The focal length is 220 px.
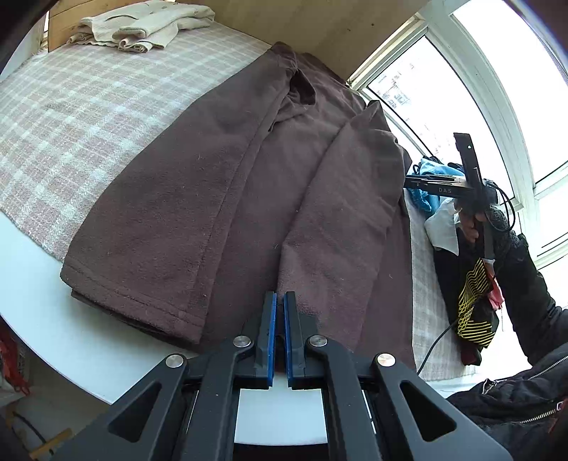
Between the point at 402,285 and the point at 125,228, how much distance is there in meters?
0.292

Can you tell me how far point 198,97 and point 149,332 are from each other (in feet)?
0.789

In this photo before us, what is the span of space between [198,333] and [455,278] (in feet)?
1.387

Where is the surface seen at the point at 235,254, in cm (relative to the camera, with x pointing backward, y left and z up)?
(-15.3, 3.2, -1.0)

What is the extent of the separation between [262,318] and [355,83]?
0.678 m

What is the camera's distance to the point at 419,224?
34.7 cm

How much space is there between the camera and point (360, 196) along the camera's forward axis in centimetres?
21.5

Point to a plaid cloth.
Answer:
[71,117]

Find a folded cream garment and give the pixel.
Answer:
(141, 25)

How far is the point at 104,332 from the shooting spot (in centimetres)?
9.5

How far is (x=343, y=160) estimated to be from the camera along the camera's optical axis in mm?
234

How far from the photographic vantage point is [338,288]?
166 mm

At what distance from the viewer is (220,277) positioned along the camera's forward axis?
14.2cm

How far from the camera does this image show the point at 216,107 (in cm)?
18.3

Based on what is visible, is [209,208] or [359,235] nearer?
[209,208]

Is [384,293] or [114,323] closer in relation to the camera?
[114,323]

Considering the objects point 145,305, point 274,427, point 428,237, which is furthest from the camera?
point 428,237

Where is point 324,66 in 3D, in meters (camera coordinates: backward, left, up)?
(-0.402, -0.107, 0.430)

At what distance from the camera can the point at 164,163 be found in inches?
5.31

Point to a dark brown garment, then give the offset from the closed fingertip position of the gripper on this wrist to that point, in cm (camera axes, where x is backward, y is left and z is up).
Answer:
(227, 198), offset (-3.0, 4.1, 6.7)
